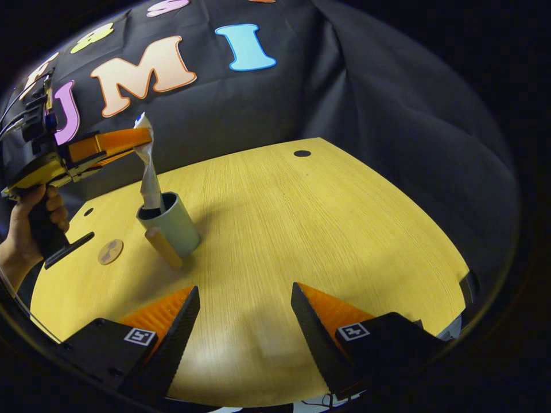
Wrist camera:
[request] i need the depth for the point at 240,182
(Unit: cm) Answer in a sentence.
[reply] I'd say 45.3 cm.
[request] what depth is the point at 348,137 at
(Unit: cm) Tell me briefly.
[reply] Approximately 68.4 cm.
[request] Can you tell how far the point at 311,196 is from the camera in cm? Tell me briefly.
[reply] Depth: 36.9 cm.
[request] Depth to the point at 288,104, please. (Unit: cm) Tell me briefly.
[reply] Approximately 56.8 cm.
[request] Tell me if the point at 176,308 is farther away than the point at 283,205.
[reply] No.
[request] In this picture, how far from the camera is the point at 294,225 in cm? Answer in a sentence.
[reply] I'd estimate 30.9 cm.
